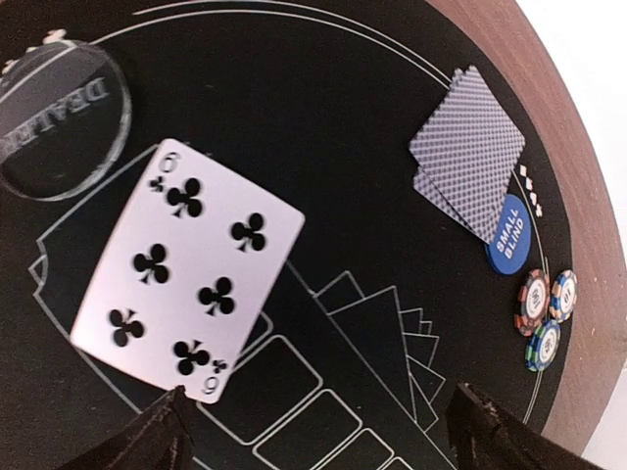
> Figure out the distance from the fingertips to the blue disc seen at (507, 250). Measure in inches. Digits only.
5.8
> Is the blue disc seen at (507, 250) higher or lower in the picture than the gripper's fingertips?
higher
